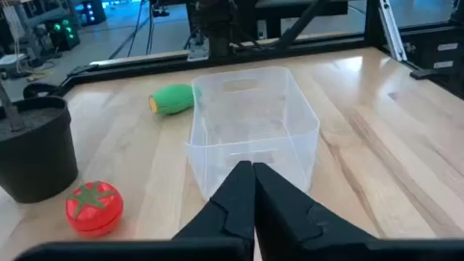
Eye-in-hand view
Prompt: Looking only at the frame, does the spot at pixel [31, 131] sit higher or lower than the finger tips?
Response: higher

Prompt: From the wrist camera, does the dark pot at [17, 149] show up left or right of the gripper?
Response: left

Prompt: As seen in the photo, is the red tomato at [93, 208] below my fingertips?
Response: yes

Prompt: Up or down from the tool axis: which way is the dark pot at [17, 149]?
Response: down

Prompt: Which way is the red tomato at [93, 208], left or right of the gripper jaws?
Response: left

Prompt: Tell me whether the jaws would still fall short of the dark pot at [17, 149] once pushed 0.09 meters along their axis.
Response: yes

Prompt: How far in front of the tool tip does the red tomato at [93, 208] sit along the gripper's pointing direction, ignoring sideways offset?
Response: approximately 159 millimeters

